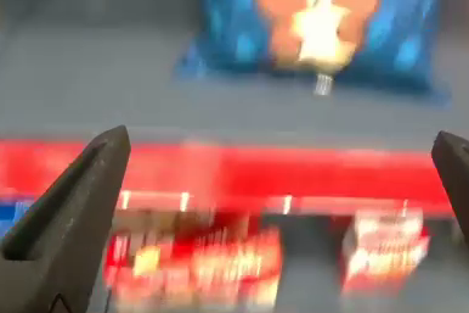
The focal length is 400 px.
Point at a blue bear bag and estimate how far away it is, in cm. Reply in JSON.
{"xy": [321, 0], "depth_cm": 24.6}
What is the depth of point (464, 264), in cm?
63.2
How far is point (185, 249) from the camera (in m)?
0.526
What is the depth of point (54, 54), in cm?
31.9
